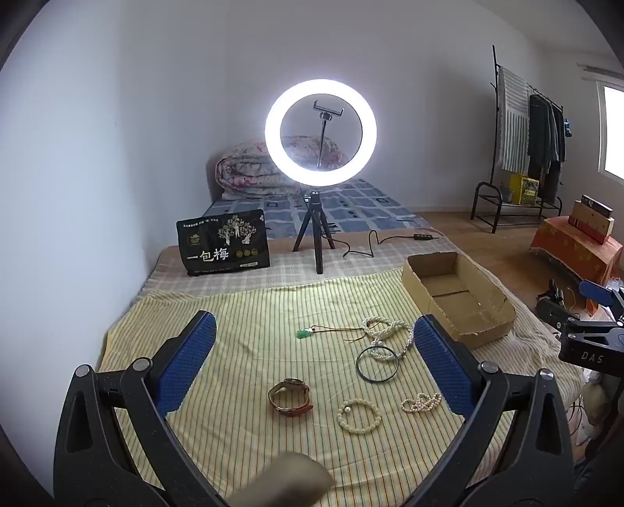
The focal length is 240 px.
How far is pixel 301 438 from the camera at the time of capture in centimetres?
23.9

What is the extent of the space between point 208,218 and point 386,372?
520mm

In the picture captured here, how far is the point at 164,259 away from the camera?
2.091ft

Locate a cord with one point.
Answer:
(302, 334)

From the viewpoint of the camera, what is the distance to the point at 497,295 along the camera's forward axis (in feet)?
1.29

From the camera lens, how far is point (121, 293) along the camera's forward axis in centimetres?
43.0

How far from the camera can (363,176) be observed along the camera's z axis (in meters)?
1.83

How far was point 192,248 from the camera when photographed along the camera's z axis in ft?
1.84

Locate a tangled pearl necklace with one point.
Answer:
(388, 332)

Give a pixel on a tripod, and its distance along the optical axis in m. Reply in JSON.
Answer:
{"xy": [316, 206], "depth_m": 0.607}

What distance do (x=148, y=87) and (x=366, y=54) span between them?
161.5 centimetres

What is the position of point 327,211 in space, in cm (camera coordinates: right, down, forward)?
(6.5, -15.4, 106.8)

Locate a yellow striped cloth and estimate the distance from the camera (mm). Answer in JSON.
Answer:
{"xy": [254, 351], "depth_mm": 376}

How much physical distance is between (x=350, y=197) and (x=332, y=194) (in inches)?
4.08

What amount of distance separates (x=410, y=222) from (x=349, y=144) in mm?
1029

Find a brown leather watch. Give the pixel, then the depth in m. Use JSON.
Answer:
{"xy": [291, 397], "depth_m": 0.300}

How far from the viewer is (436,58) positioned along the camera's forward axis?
1.38 metres

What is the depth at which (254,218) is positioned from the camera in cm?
59.1

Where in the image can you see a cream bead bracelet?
(359, 415)

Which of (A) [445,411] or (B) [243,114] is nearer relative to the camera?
(A) [445,411]

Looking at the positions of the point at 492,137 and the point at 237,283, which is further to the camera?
the point at 492,137

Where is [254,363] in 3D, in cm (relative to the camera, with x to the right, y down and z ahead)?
(-9.5, 19.2, 35.3)

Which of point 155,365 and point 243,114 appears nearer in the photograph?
point 155,365
